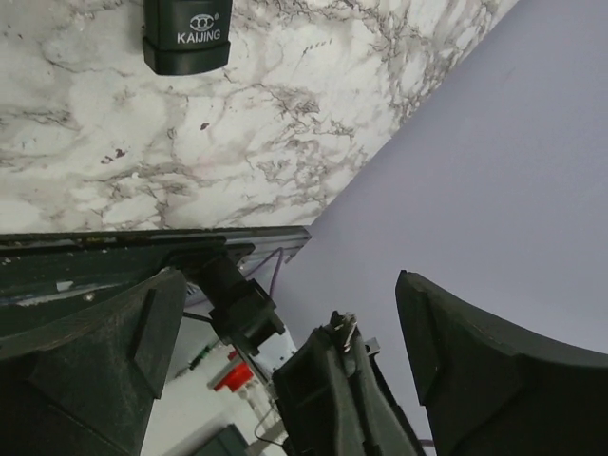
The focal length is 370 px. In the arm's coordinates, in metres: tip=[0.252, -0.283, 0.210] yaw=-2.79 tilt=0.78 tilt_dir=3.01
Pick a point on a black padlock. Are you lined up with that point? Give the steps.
Black padlock: pixel (186, 42)
Going straight down, the gripper lands at: (58, 15)
Offset right in the image ≈ 0.053 m
Offset up in the image ≈ -0.030 m
Image right, in the arm's axes = (cos(yaw), sin(yaw)) = (cos(-2.79), sin(-2.79)) = (-0.939, -0.344)
Image up, in the arm's axes = (-sin(yaw), cos(yaw)) = (0.344, -0.939)
Move = offset right × image right + offset up × image up = 0.053 × (-0.939, -0.344) + (-0.030) × (0.344, -0.939) = (-0.060, 0.010) m
New position = tip + move = (0.252, -0.283) + (-0.060, 0.010) = (0.192, -0.273) m
Distance to move = √((-0.060)² + 0.010²) = 0.061 m
Lined up (within 0.02 m)? 0.061 ≥ 0.02, so no
